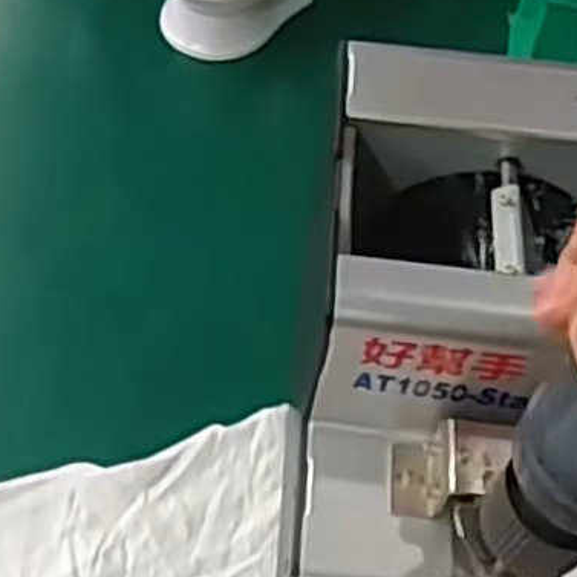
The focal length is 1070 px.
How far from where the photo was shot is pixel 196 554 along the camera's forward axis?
1.373ft

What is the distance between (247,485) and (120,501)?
0.053 metres

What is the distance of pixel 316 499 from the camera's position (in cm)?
35.7

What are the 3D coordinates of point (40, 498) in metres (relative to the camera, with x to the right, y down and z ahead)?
(-0.101, 0.085, 0.428)

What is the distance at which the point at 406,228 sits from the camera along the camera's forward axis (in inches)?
15.74

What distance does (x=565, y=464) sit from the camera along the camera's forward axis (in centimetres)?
26.8

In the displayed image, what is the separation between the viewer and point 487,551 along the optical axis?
0.347 meters

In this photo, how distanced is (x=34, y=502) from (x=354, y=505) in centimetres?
14.4

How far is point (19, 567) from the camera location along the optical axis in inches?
16.14

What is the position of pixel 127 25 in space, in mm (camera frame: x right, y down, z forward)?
(-96, -157, 631)

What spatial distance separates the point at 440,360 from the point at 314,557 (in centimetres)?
7.6

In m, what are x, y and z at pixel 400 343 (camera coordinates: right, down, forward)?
(0.034, 0.017, 0.334)

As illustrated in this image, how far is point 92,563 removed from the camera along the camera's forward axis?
0.413m

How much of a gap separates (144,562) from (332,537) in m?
0.099

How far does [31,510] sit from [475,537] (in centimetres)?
18.0

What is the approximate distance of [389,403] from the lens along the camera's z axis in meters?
0.379

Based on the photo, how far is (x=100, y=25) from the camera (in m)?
0.630
